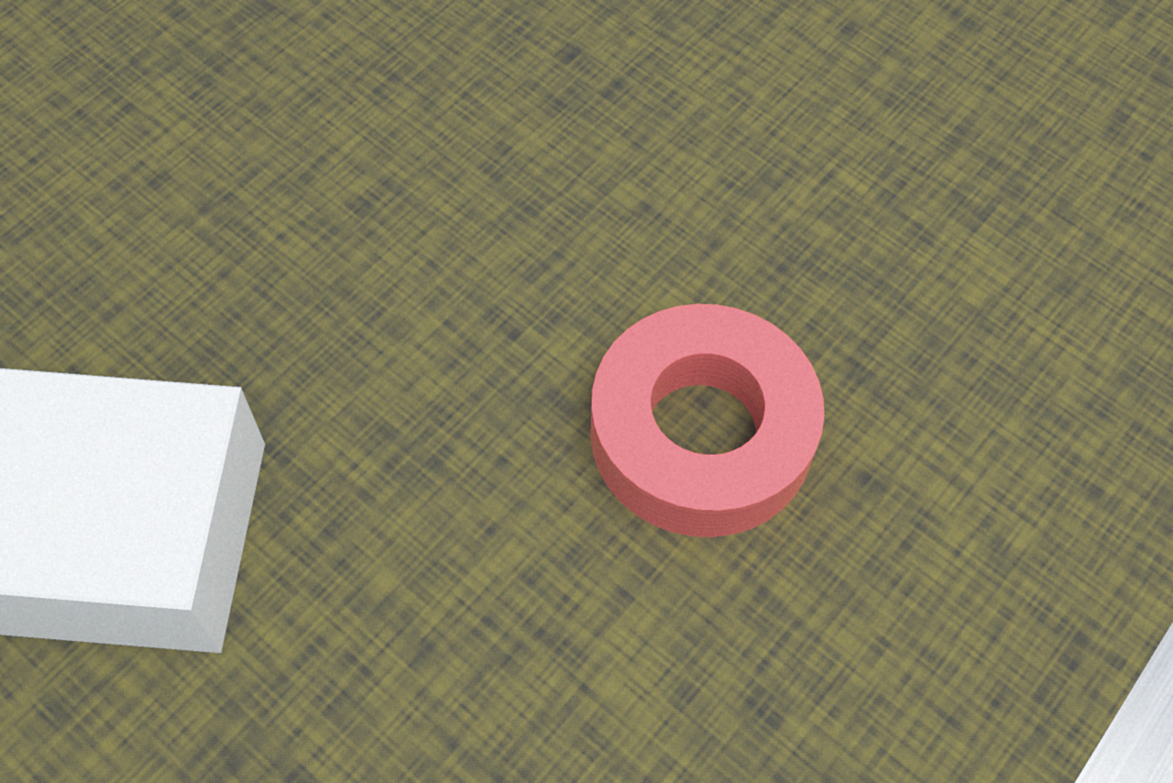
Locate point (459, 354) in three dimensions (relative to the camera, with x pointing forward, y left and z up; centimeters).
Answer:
(41.5, 3.8, 1.1)

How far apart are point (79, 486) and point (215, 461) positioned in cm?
3.4

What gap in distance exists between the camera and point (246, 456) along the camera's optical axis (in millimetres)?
381

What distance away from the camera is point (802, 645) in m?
0.375

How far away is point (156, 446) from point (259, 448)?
39 mm

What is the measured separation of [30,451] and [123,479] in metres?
0.026

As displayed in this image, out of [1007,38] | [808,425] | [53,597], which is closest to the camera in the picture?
[53,597]

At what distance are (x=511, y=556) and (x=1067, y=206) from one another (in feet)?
0.695

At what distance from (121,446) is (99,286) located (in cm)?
8.5

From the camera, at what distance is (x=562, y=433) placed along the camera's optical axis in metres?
0.404

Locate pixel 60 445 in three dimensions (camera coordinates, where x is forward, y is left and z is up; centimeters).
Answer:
(35.9, 13.6, -1.4)

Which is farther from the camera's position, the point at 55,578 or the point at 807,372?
the point at 807,372

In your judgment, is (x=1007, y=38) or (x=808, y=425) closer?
(x=808, y=425)

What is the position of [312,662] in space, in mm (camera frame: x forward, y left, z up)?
(370, 73, -72)

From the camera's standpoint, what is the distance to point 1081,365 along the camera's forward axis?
41.7cm

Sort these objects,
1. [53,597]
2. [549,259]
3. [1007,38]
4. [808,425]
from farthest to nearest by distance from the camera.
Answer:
[1007,38], [549,259], [808,425], [53,597]

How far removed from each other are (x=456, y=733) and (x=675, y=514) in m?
0.082

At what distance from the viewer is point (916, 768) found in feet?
1.180

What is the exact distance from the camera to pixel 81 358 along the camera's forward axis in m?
0.413

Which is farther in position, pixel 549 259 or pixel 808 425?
pixel 549 259

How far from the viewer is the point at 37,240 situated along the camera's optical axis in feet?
1.417

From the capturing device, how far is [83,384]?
1.207 feet

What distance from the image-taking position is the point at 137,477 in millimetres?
356
